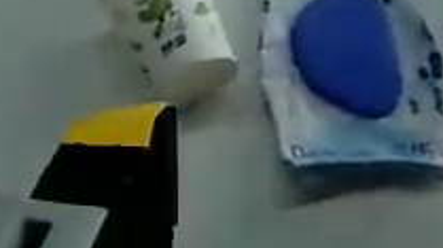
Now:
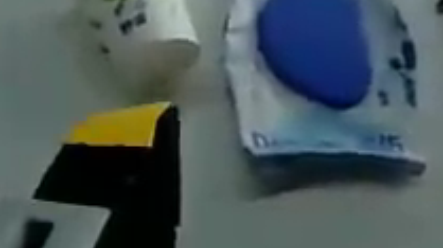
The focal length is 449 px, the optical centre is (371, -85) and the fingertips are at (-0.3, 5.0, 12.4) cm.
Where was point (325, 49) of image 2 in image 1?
[356, 62]
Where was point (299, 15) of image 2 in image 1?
[330, 30]
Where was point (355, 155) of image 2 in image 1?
[387, 163]
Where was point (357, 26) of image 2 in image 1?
[386, 38]
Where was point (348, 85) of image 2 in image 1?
[380, 96]
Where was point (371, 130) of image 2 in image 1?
[404, 138]
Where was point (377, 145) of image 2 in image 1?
[409, 152]
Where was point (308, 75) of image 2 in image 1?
[341, 87]
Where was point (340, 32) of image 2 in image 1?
[370, 45]
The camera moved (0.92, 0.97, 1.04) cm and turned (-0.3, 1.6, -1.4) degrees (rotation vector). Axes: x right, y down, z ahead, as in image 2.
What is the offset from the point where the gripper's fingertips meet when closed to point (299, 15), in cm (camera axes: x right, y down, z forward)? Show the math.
Match in image 1: (330, 30)
Lens distortion: small
With the camera's turn undone = (330, 30) rotated by (0.3, -1.6, 1.4) degrees = (315, 27)
Shift in x = 315 - 299 = 16 px
Pixels from centre = 315 - 371 = -56 px
Depth = (focal length * move right - pixels from centre * move ahead) / shift = (449 * 0.92 - (-56) * 1.04) / 16 = (413.08 - (-58.24)) / 16 = 471.32 / 16 = 29.5 cm
Right of the camera ≈ -4.8 cm
Down from the camera ≈ 6.8 cm
Offset = (right, down, depth) - fingertips = (-4.8, 6.8, 29.5) - (-0.3, 5.0, 12.4) = (-4.5, 1.8, 17.1) cm
Is that point where the fingertips would close? no
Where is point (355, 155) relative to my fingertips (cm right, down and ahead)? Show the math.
Match in image 1: (387, 163)
Lens distortion: too large to triangulate
Depth ≈ 21.9 cm
Right of the camera ≈ -0.9 cm
Down from the camera ≈ 13.1 cm
Offset = (right, down, depth) - fingertips = (-0.9, 13.1, 21.9) - (-0.3, 5.0, 12.4) = (-0.6, 8.1, 9.5) cm
Is that point where the fingertips would close? no
